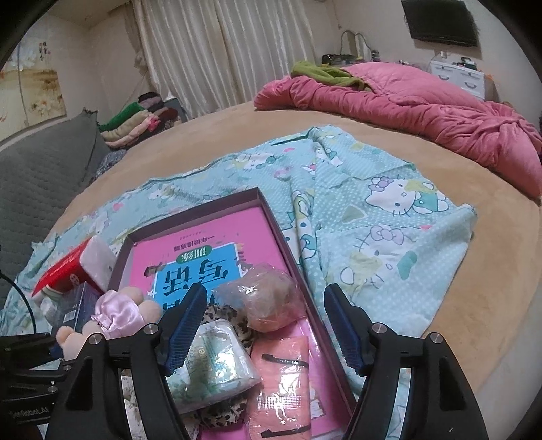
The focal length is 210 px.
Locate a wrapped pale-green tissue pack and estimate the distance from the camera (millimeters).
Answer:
(216, 358), 112 millimeters

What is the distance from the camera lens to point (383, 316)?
137mm

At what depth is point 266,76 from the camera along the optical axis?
225.0cm

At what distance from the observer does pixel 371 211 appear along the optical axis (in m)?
0.24

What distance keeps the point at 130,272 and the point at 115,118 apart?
6.318 ft

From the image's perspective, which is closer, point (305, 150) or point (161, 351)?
point (161, 351)

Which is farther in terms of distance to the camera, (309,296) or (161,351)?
(309,296)

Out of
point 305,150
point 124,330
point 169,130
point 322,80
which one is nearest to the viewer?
point 124,330

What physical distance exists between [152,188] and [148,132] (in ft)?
4.80

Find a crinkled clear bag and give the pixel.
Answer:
(267,301)

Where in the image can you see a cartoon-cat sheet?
(389, 217)

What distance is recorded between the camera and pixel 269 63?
2.14 m

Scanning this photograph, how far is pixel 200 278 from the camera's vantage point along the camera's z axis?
0.23m

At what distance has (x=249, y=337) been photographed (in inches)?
5.94

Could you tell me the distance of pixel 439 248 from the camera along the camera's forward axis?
0.16m

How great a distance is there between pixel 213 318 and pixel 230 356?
0.173ft

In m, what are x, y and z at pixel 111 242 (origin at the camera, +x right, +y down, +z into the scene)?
(-0.331, 0.023, 0.355)

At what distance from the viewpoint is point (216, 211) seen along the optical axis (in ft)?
0.98

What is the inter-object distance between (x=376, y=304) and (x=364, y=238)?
0.09 m

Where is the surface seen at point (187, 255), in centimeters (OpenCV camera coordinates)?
(-10.5, 3.1, 26.0)

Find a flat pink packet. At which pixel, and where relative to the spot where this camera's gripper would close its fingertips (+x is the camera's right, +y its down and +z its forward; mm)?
(280, 379), offset (8, 65, -12)

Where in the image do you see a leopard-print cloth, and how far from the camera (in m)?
(233, 318), 0.153 m
